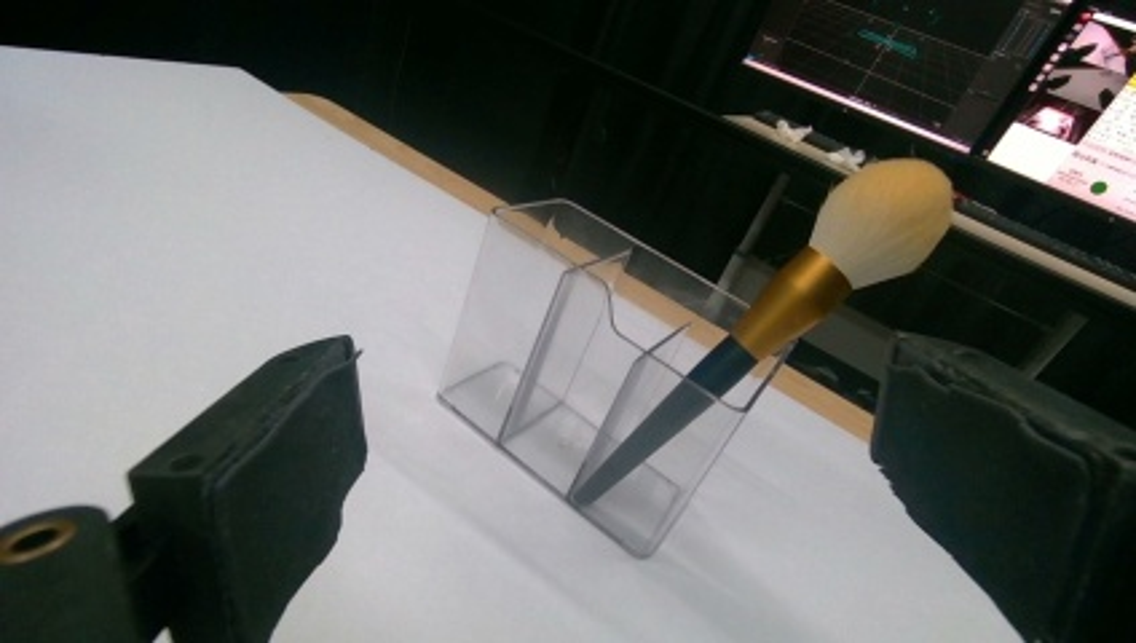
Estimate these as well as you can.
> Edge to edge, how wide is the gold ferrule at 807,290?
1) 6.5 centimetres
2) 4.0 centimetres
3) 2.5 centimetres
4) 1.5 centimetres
3)
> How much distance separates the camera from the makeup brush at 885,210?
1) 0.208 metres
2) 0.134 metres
1)
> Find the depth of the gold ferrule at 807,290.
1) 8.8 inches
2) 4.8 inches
1)
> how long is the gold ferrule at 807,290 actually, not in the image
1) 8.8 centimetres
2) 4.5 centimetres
2)
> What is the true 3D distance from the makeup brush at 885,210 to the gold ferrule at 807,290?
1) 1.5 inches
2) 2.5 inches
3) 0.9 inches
1)
